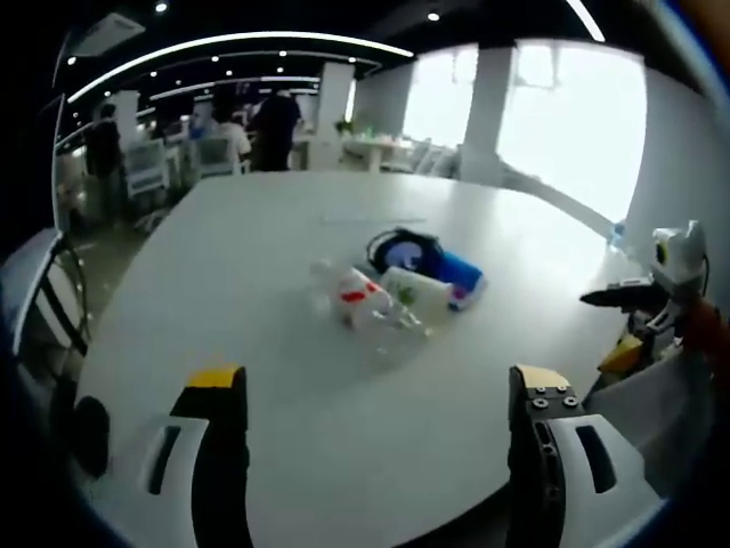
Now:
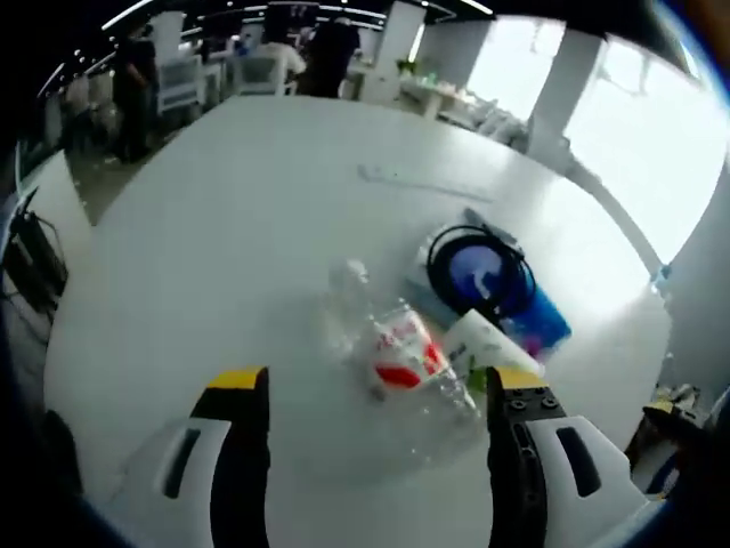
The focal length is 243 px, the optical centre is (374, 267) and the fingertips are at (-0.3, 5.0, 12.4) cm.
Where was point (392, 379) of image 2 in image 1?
[351, 299]
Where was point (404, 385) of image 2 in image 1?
[358, 299]
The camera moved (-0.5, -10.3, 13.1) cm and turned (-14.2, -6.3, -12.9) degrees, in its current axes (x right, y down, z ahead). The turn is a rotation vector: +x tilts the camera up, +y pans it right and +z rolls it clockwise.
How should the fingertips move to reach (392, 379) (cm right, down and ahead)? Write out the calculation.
Match in image 1: (351, 299)
Lens distortion: small
With the camera's turn undone = (351, 299) rotated by (14.2, 6.3, 12.9) degrees = (378, 236)
Parallax in y = 236 − 379 = -143 px
Pixels from centre = 236 − 267 = -31 px
Depth = (focal length × move down − pixels from centre × move ahead) ÷ parallax = (243 × (-10.3) − (-31) × 13.1) ÷ (-143) = (-2502.9 − (-406.1)) ÷ (-143) = -2096.8 ÷ (-143) = 14.7 cm
Right of the camera ≈ 1.2 cm
Down from the camera ≈ 7.3 cm
From the fingertips = (right, down, depth) − fingertips = (1.2, 7.3, 14.7) − (-0.3, 5.0, 12.4) = (1.5, 2.3, 2.3) cm
Would closing now pinch that exact spot? no
